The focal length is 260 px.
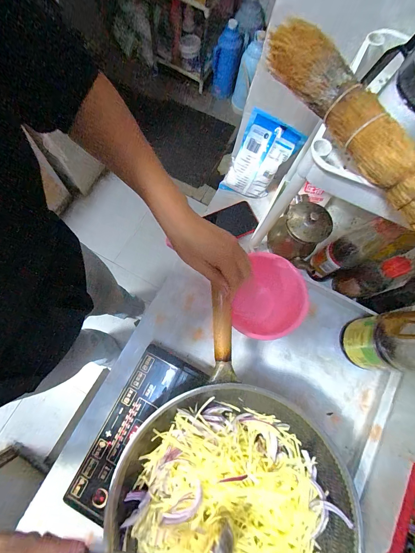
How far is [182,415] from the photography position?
0.394 metres

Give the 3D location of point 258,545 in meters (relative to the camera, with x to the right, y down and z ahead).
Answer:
(0.069, 0.393, 0.366)

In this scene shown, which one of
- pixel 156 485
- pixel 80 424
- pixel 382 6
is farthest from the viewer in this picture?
pixel 80 424

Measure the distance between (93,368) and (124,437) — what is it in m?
0.894

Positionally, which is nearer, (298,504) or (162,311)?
(298,504)

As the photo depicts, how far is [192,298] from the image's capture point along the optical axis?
1.789ft

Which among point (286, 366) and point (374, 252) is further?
point (286, 366)

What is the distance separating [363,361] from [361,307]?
0.105 metres

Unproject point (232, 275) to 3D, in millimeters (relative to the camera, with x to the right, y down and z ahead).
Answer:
(26, 0, 311)

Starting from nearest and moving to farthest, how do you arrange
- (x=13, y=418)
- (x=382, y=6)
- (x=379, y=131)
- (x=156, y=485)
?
(x=379, y=131) → (x=156, y=485) → (x=382, y=6) → (x=13, y=418)

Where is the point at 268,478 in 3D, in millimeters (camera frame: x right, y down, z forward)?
(85, 298, 375)

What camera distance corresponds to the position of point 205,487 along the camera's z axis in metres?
0.349

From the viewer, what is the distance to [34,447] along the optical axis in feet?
3.331

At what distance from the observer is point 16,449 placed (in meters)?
0.994

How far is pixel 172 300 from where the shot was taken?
54.6cm

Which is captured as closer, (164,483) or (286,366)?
(164,483)

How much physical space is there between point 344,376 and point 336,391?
0.035m

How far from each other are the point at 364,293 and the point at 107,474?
1.841 feet

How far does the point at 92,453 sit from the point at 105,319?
0.726 meters

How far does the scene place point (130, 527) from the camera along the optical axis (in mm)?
333

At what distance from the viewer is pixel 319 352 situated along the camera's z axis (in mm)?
551

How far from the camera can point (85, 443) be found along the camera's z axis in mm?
458

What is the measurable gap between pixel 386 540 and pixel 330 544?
3.98 inches
